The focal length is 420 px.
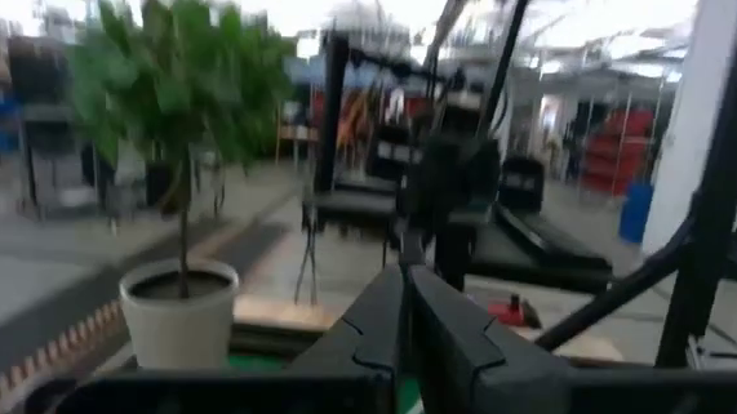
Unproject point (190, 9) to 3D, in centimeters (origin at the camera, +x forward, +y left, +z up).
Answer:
(37.2, 15.9, 17.7)

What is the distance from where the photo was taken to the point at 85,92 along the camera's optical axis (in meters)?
0.35

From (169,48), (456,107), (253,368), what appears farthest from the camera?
(253,368)

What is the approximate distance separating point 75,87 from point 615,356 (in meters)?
0.79

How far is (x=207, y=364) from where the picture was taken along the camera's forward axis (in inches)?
20.10

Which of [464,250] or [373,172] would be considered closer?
[373,172]

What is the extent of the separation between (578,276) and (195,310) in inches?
31.67

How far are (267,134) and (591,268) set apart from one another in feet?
2.57

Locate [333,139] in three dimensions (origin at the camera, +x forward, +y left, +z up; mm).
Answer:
(1143, 95, 183)

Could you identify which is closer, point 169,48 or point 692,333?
point 169,48

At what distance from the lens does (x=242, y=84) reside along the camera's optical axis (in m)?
0.40

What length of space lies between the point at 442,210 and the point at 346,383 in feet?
1.33

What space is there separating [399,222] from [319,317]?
0.29 m

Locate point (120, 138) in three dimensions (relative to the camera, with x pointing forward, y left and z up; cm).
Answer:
(38.1, 22.8, 6.3)

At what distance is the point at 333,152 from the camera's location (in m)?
1.16

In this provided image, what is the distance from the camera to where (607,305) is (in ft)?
1.82

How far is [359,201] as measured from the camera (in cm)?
113.4

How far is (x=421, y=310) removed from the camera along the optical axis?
0.09 meters

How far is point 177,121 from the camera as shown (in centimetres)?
37.5

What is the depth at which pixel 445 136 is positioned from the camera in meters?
0.45

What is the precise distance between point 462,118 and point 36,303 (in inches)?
119.99

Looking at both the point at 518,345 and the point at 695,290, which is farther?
the point at 695,290

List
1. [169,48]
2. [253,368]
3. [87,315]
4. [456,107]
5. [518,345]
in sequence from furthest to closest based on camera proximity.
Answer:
[87,315]
[253,368]
[456,107]
[169,48]
[518,345]
